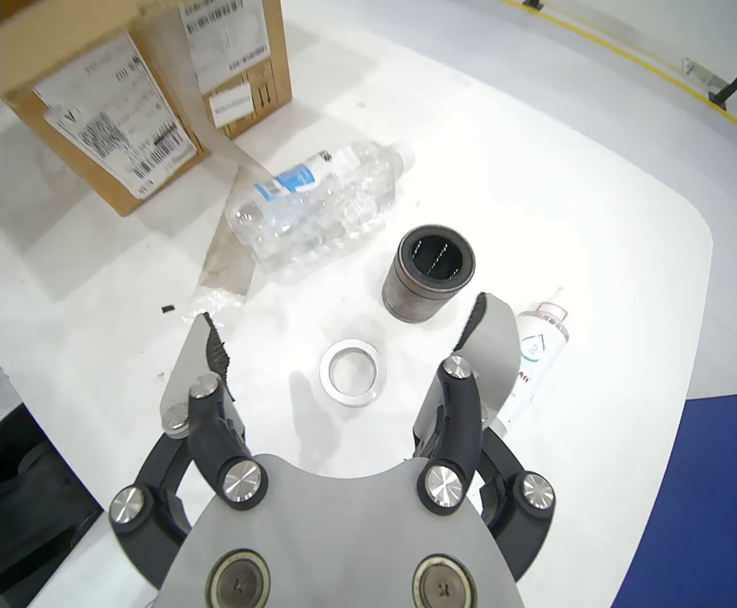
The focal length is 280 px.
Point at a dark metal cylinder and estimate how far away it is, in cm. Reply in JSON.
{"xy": [433, 265], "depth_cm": 20.7}
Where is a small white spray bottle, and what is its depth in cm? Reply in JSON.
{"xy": [543, 334], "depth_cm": 19.5}
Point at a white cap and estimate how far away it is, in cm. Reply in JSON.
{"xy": [400, 146], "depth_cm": 27.0}
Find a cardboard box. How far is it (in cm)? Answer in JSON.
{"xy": [236, 38], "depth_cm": 23.1}
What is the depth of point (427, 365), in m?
0.23
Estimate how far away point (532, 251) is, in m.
0.27
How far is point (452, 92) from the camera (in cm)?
34.1
